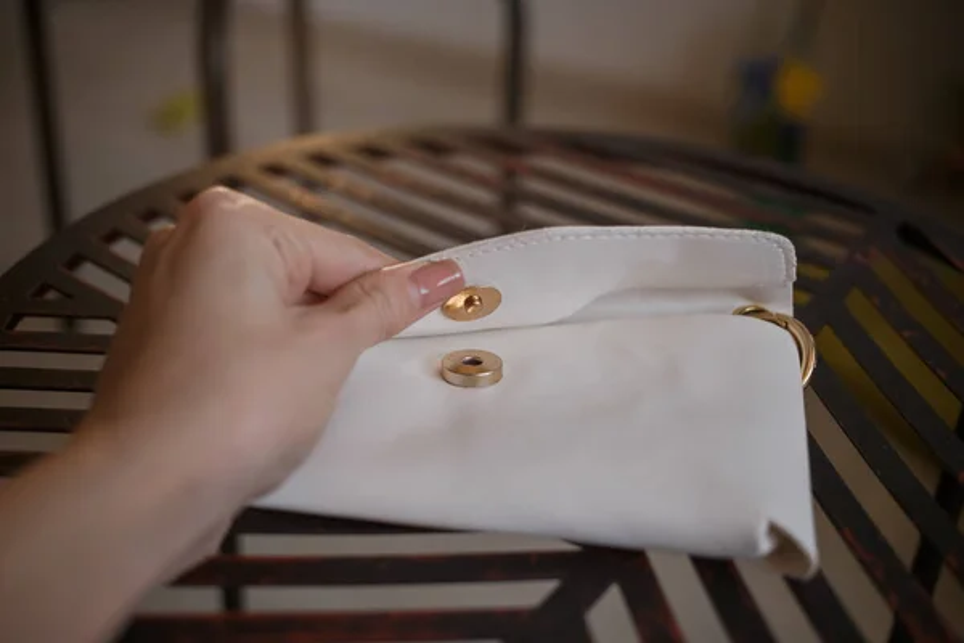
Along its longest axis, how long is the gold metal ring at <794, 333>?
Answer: 2.8 centimetres.
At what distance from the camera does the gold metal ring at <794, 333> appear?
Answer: 53.3 centimetres.
